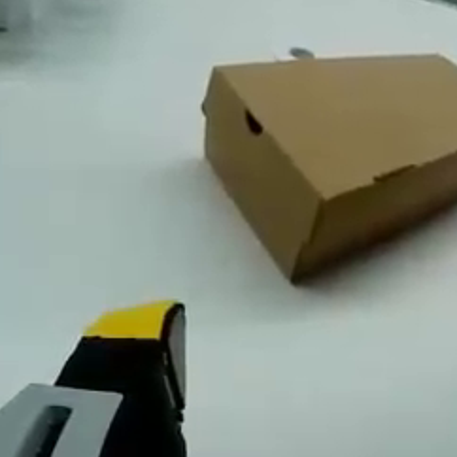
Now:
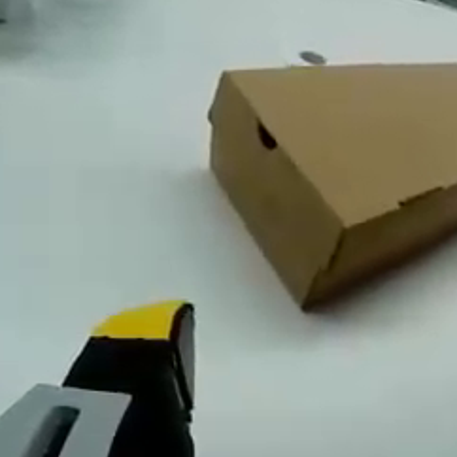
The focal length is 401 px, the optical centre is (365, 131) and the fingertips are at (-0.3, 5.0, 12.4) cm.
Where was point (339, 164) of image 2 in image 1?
[320, 145]
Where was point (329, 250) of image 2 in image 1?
[310, 223]
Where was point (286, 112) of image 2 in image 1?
[272, 101]
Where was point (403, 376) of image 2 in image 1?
[390, 347]
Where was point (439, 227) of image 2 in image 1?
[421, 206]
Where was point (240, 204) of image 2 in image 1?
[232, 189]
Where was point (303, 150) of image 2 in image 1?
[288, 134]
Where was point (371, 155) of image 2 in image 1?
[350, 138]
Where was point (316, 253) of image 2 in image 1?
[300, 228]
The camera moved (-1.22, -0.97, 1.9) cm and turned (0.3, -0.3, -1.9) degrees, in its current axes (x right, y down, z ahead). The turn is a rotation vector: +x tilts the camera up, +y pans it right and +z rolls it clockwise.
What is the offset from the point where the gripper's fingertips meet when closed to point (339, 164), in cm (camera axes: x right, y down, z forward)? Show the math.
Same point in image 1: (320, 145)
Lens distortion: small
Without the rotation = (320, 145) rotated by (-0.3, 0.3, 1.9) degrees = (322, 146)
Parallax in y = 146 - 164 = -18 px
Pixels from centre = 146 - 131 = 15 px
Depth = (focal length · move down - pixels from centre · move ahead) / parallax = (401 · (-0.97) - 15 · 1.9) / (-18) = (-388.97 - 28.5) / (-18) = -417.47 / (-18) = 23.2 cm
Right of the camera = (x - centre x) · depth / focal length = (339 - 365) · 23.2 / 401 = -1.5 cm
Down from the camera = (y - centre y) · depth / focal length = (164 - 131) · 23.2 / 401 = 1.9 cm
From the fingertips = (right, down, depth) - fingertips = (-1.5, 1.9, 23.2) - (-0.3, 5.0, 12.4) = (-1.2, -3.1, 10.8) cm
Between the fingers? no
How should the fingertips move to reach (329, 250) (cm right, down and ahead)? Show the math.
Same point in image 1: (310, 223)
Lens distortion: small
Without the rotation = (310, 223) rotated by (-0.3, 0.3, 1.9) degrees = (309, 223)
Parallax in y = 223 - 250 = -27 px
Pixels from centre = 223 - 131 = 92 px
Depth = (focal length · move down - pixels from centre · move ahead) / parallax = (401 · (-0.97) - 92 · 1.9) / (-27) = (-388.97 - 174.8) / (-27) = -563.77 / (-27) = 20.9 cm
Right of the camera ≈ -2.0 cm
Down from the camera ≈ 6.4 cm
From the fingertips = (right, down, depth) - fingertips = (-2.0, 6.4, 20.9) - (-0.3, 5.0, 12.4) = (-1.7, 1.4, 8.5) cm
Between the fingers? no
